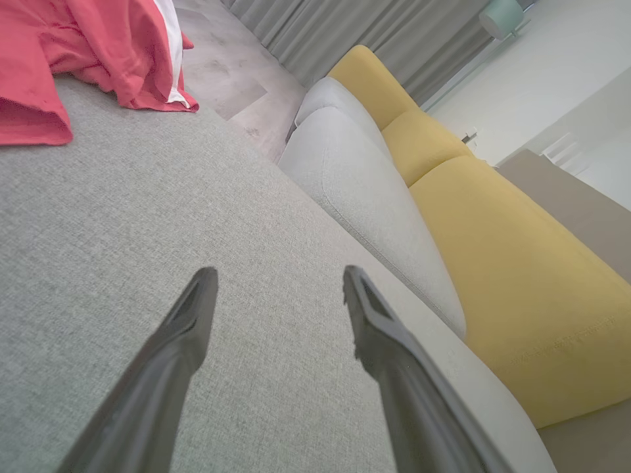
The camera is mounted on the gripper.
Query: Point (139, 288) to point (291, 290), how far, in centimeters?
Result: 12.3
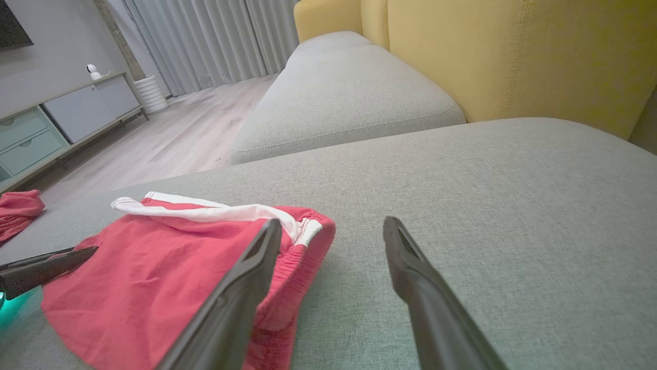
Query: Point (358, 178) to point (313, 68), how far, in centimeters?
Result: 83.8
